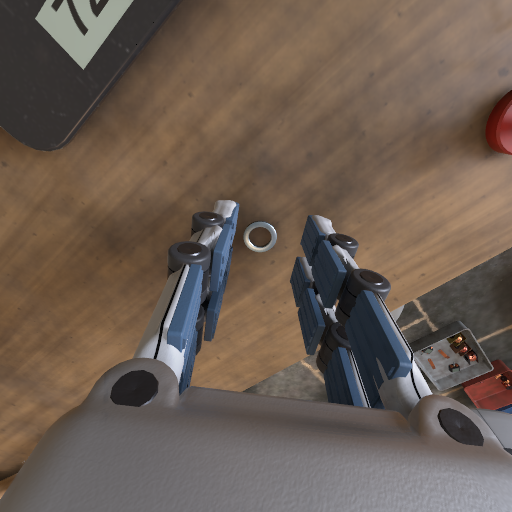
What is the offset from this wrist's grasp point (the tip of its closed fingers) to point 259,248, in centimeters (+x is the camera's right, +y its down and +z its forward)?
(-0.4, -0.8, 3.8)

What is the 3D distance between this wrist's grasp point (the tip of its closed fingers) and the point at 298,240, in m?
0.046

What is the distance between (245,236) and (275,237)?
0.020 metres

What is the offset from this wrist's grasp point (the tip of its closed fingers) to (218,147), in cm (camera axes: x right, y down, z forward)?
(-2.8, -6.6, 1.0)

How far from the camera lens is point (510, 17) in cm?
12.9

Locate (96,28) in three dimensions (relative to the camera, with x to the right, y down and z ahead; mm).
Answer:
(-70, -100, 118)

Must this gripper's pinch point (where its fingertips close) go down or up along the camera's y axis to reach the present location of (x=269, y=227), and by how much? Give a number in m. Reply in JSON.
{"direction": "up", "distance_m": 0.022}

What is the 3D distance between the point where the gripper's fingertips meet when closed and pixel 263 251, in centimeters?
3.9

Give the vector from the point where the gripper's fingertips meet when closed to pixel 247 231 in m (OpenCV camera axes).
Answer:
(-0.012, -0.019, 0.032)

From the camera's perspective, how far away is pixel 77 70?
12.6 centimetres

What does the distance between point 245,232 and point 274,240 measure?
0.067 feet

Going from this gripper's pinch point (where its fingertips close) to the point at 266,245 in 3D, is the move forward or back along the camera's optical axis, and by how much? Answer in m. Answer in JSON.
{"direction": "forward", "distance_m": 0.037}

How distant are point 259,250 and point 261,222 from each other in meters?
0.021

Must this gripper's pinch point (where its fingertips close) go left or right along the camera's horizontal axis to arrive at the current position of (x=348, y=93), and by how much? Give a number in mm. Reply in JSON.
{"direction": "right", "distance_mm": 43}

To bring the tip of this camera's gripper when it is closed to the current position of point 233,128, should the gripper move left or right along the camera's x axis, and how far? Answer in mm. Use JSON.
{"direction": "left", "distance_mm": 19}

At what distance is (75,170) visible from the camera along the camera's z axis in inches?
6.53

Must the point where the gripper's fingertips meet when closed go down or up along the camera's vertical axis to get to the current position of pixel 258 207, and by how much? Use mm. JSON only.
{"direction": "up", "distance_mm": 34}

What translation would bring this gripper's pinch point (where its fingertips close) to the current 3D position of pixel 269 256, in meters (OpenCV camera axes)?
(0.004, -0.002, 0.044)

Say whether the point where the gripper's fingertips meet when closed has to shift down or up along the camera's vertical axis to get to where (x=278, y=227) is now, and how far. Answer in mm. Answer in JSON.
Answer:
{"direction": "up", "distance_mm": 22}

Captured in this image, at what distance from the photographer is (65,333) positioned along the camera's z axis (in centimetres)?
23.2
